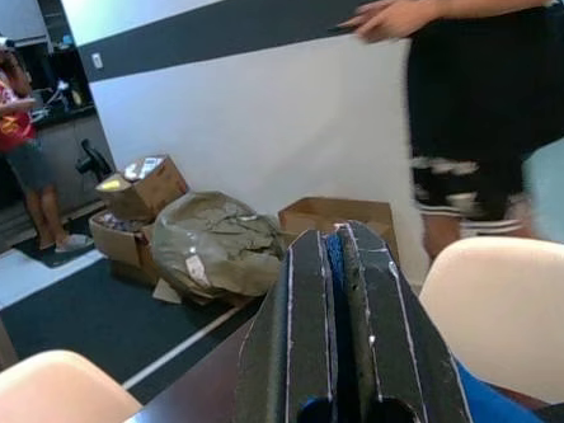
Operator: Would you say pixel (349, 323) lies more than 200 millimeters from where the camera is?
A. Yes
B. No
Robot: B.
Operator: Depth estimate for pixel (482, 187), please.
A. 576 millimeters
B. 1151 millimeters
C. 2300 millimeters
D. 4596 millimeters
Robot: B.
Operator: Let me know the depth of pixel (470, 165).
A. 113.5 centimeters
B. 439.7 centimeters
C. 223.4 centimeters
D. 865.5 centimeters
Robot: A.
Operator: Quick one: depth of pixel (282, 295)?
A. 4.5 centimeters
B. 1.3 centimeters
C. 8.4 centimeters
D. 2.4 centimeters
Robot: C.
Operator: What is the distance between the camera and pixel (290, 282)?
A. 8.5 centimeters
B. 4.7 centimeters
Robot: A.
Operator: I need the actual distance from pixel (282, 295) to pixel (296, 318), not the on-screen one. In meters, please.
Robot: 0.007 meters
